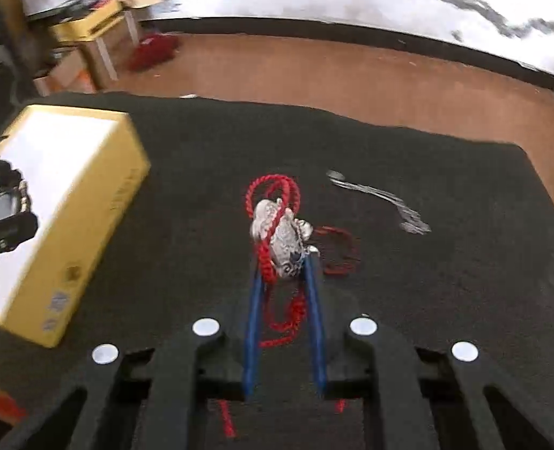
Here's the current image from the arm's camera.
1. Identify the one closer to the camera: the spot at (463, 299) or the spot at (310, 133).
The spot at (463, 299)
2. Which one's further back, the spot at (510, 57) or the spot at (358, 277)?
The spot at (510, 57)
3. What distance is the spot at (88, 90) from the camera at?
123.4 cm
4. Estimate the camera's range to the spot at (514, 30).
106.8 cm
5. Between the spot at (463, 299) and the spot at (510, 57), what's the distance?
157.3 cm
6. how far away is the spot at (494, 130) from the camera in this shot
109.7 cm
